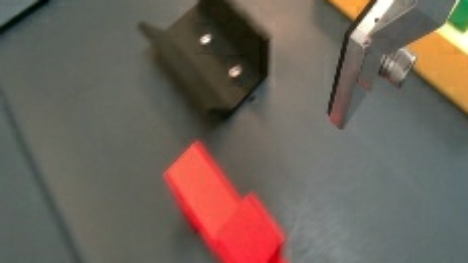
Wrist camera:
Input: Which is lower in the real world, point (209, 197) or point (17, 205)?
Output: point (17, 205)
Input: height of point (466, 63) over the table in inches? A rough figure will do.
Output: 2
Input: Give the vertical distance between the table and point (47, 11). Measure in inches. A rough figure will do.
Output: 0
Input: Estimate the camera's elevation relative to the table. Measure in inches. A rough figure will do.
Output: 11
